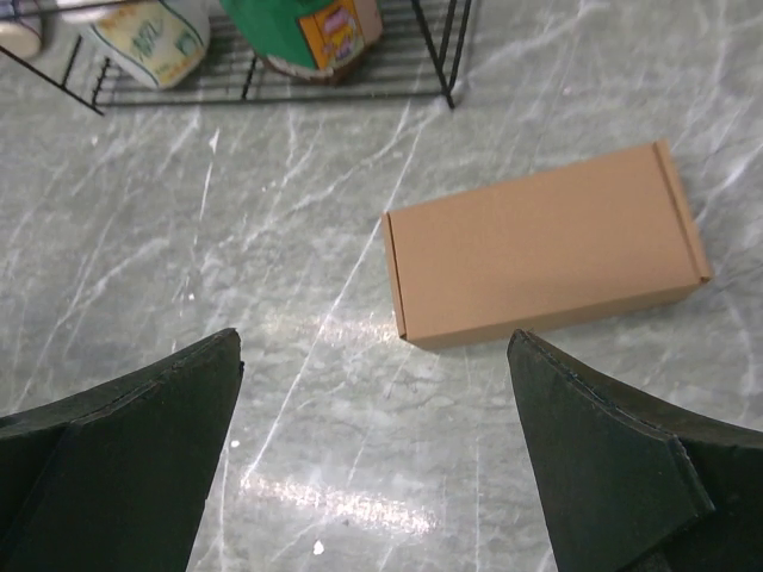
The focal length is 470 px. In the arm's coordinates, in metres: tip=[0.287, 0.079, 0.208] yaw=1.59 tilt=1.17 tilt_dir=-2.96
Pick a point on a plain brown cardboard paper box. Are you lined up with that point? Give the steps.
Plain brown cardboard paper box: pixel (541, 260)
Going straight down, the gripper lands at: (486, 378)
Offset right in the picture ≈ 0.046 m
Offset up in the picture ≈ 0.065 m
Picture right, in the arm's axes = (cos(yaw), sin(yaw)) = (cos(1.59), sin(1.59)) = (-0.019, 1.000)
Picture up, in the arm's axes = (-sin(yaw), cos(yaw)) = (-1.000, -0.019)
Move = offset right × picture right + offset up × picture up = 0.046 × (-0.019, 1.000) + 0.065 × (-1.000, -0.019) = (-0.066, 0.045) m
Target = tip + move = (0.287, 0.079) + (-0.066, 0.045) = (0.221, 0.124) m
Distance to move = √((-0.066)² + 0.045²) = 0.080 m
Lined up (within 0.02 m)? 0.080 ≥ 0.02, so no
